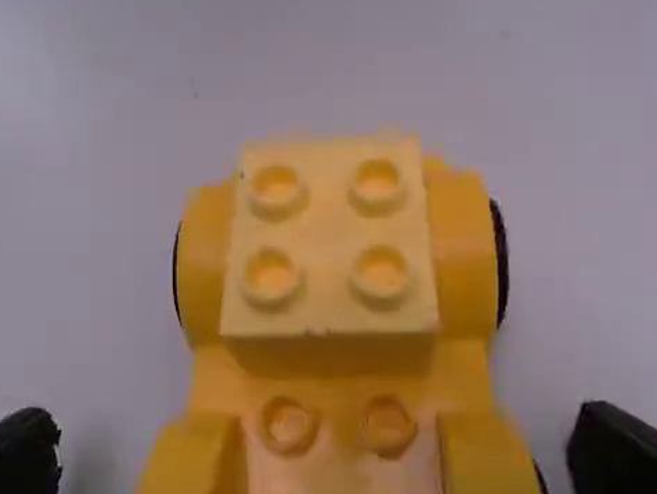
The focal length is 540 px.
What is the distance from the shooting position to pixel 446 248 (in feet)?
0.300

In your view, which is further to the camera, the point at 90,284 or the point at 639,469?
the point at 90,284

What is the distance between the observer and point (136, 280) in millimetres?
131

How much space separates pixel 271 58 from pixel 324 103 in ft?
0.087

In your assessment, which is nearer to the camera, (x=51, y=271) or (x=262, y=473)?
(x=262, y=473)

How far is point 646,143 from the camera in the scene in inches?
5.40

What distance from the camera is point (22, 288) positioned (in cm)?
13.3

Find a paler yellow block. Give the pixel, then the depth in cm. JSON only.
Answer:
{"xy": [324, 238], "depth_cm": 8.6}

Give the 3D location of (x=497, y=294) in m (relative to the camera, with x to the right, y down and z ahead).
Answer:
(0.029, 0.008, 0.093)

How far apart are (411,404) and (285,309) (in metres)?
0.025

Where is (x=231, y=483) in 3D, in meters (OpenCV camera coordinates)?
(-0.014, 0.033, 0.076)

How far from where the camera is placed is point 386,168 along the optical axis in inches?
3.63

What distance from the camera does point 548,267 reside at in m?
0.123

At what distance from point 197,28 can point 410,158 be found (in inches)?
4.66

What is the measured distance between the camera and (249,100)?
15.8cm

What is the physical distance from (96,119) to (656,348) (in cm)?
15.6

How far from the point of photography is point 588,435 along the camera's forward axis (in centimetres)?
9.1

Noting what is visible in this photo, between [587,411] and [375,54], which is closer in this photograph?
[587,411]
